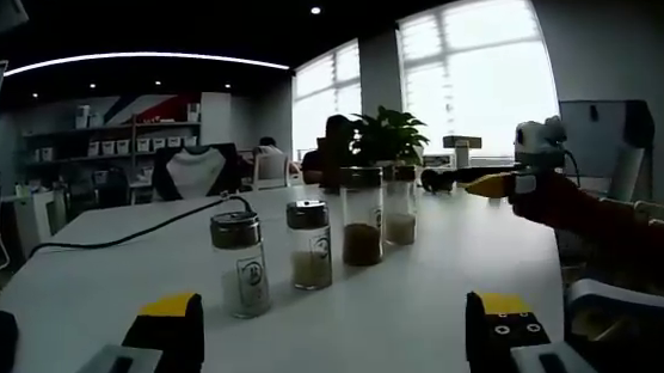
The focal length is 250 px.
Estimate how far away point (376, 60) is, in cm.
287.4
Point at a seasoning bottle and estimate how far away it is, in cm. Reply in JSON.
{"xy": [401, 182], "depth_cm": 36.3}
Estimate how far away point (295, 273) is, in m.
0.249
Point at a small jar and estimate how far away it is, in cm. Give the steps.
Location: (306, 216)
Edge pixels: (292, 246), (330, 243)
Span in pixels = sqrt((330 - 292)**2 + (246 - 243)**2) = 38 px
Real span ~ 3.8 cm
Distance = focal length * real span / span in pixels = 250 * 3.8 / 38 = 25.0 cm
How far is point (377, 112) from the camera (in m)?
2.964
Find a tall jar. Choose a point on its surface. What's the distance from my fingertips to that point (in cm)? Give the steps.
Where the fingertips would meet: pixel (331, 283), depth ~ 12.4 cm
Tall jar: pixel (361, 182), depth ~ 29.4 cm
Ahead = object depth - fingertip depth = 29.4 - 12.4 = 17.0 cm
Right of the fingertips ~ 3.1 cm
Down from the fingertips ~ -5.6 cm
Straight-line distance = sqrt(ahead**2 + right**2 + down**2) = sqrt(17.0**2 + 3.1**2 + (-5.6)**2) = 18.2 cm
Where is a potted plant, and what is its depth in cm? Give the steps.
Location: (388, 139)
Edge pixels: (355, 136), (422, 136)
Span in pixels = 422 - 355 = 67 px
Real span ~ 28.9 cm
Distance = focal length * real span / span in pixels = 250 * 28.9 / 67 = 107.8 cm
